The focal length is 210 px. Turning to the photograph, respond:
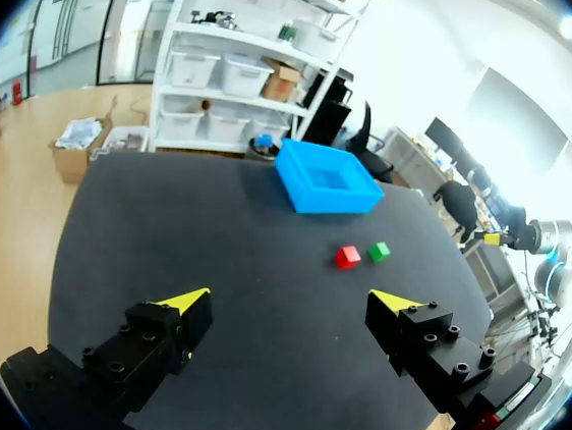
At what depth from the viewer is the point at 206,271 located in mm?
274

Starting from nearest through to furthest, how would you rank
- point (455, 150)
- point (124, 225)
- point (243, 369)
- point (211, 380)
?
point (211, 380) < point (243, 369) < point (124, 225) < point (455, 150)

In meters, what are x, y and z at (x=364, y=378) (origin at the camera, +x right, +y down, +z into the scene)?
(0.118, 0.248, 0.240)

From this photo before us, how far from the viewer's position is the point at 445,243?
0.65 meters

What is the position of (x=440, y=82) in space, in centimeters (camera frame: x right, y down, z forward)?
(217.3, -188.1, 200.5)

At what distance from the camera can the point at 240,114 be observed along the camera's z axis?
1.47 metres

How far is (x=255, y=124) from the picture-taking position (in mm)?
1454

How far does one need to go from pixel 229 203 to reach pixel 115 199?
0.683ft

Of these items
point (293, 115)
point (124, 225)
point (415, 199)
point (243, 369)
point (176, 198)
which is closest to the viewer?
point (243, 369)

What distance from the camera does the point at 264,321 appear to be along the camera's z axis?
0.26 m

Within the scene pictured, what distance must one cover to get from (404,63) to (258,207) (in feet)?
8.74

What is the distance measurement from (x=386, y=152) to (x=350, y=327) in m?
3.06

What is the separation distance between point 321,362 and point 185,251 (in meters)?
0.25

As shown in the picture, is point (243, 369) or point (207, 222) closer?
point (243, 369)

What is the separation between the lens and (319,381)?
22.2 centimetres

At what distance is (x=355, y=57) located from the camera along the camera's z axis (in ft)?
5.44

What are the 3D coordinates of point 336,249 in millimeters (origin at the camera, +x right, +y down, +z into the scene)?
(97, 66, 402)

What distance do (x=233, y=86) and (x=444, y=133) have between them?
3.02 meters

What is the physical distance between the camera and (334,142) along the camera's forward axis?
2029mm

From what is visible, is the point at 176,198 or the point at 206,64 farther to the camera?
the point at 206,64

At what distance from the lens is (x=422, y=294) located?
412mm

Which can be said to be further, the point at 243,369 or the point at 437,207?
the point at 437,207

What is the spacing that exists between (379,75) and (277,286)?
251.2cm
